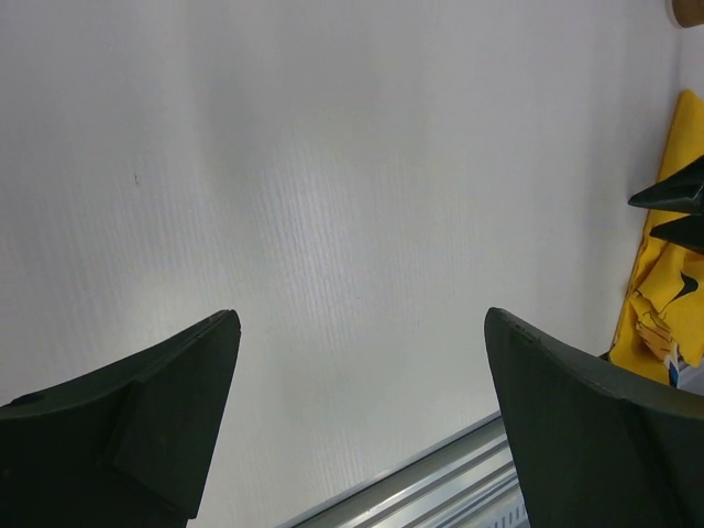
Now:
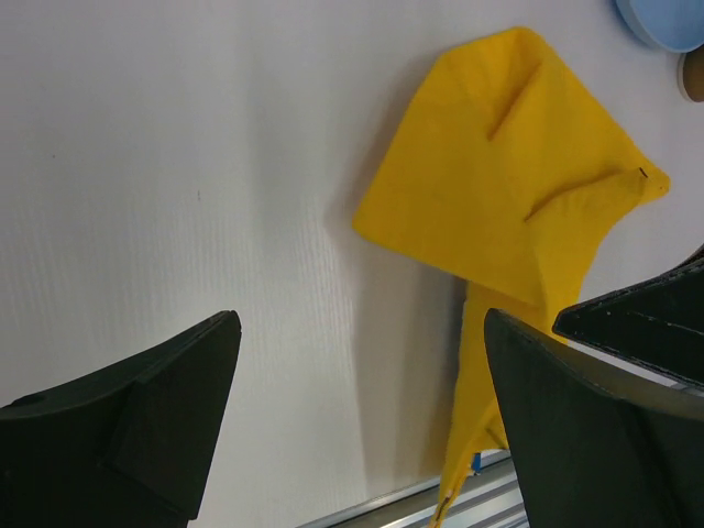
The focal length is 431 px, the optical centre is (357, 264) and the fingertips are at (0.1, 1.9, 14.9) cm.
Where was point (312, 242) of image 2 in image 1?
[279, 222]
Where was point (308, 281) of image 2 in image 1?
[277, 266]
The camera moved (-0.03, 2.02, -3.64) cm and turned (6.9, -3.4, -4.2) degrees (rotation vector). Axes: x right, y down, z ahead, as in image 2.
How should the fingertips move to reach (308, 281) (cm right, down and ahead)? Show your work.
In image 1: (277, 266)
Lens distortion: small
With the camera's turn undone = (277, 266) rotated by (-6.9, 3.4, 4.2) degrees = (301, 313)
Parallax in y = 313 − 281 = 32 px
Pixels from centre = 313 − 264 = 49 px
Depth = (focal length × move down − pixels from centre × move ahead) / parallax = (431 × 2.02 − 49 × (-3.64)) / 32 = (870.62 − (-178.36)) / 32 = 1048.98 / 32 = 32.8 cm
Right of the camera = (x − centre x) × depth / focal length = (308 − 357) × 32.8 / 431 = -3.7 cm
Down from the camera = (y − centre y) × depth / focal length = (281 − 264) × 32.8 / 431 = 1.3 cm
From the fingertips = (right, down, depth) − fingertips = (-3.7, 1.3, 32.8) − (0.1, 1.9, 14.9) = (-3.8, -0.6, 17.9) cm
Is that point where the fingertips would close? no
